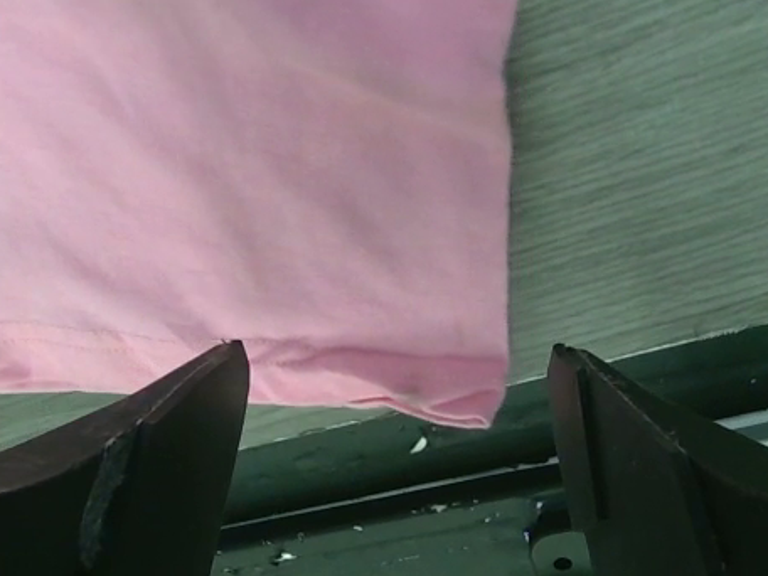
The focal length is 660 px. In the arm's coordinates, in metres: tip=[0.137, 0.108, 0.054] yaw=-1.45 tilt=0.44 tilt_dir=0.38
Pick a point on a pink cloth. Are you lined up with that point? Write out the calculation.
Pink cloth: at (182, 117)
Going straight down, the gripper lands at: (420, 286)
Offset right in the picture ≈ -0.063 m
Offset up in the picture ≈ 0.046 m
Picture right, in the arm's axes = (cos(yaw), sin(yaw)) = (cos(-1.45), sin(-1.45)) = (0.121, -0.993)
Picture up, in the arm's axes = (-sin(yaw), cos(yaw)) = (0.993, 0.121)
Move = offset right · picture right + offset up · picture up = -0.063 · (0.121, -0.993) + 0.046 · (0.993, 0.121) = (0.038, 0.068) m
Target = tip + move = (0.137, 0.108) + (0.038, 0.068) = (0.175, 0.176) m
Length of the move = √(0.038² + 0.068²) = 0.078 m
Lined up (within 0.02 m)? 0.078 ≥ 0.02, so no
